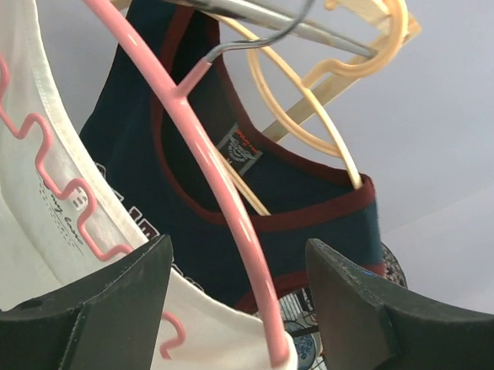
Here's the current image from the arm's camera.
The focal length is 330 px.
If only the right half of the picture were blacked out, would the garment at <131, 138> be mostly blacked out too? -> No
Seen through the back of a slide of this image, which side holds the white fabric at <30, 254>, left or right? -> Right
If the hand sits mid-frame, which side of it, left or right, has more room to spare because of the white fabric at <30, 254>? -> Right
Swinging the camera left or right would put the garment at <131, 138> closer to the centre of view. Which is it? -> Left
